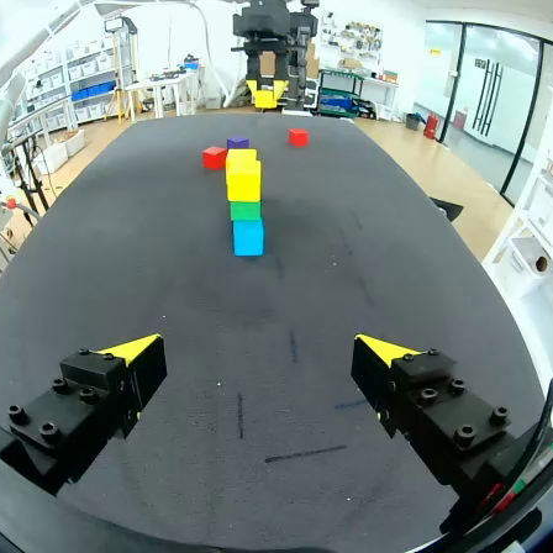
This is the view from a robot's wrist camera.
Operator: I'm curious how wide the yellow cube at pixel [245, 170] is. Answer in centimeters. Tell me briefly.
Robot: Something like 3.1 cm.
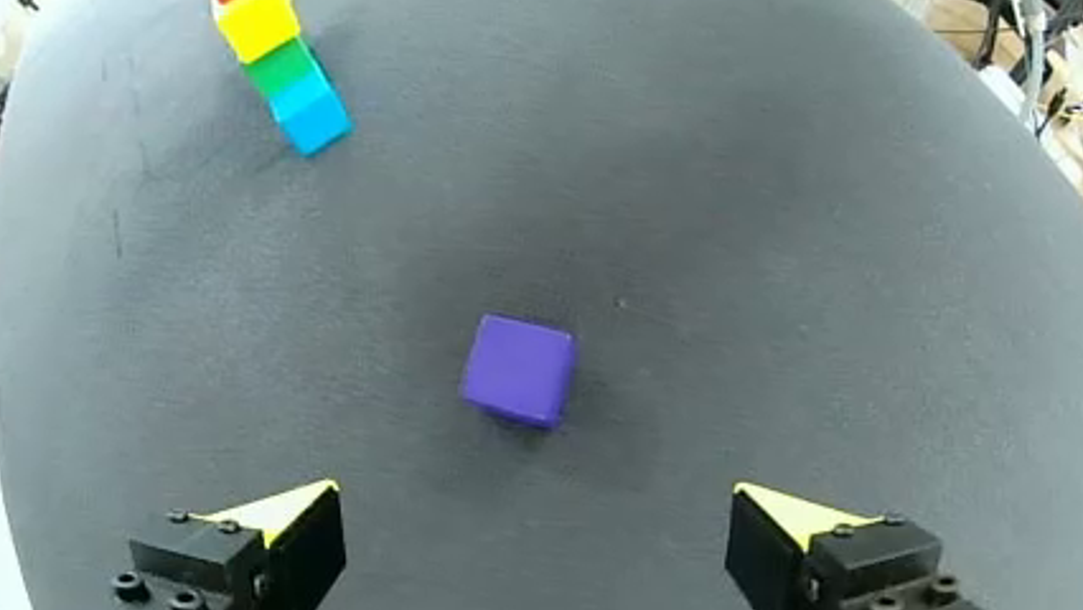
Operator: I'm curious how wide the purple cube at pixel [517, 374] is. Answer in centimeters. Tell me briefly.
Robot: Something like 3.3 cm.
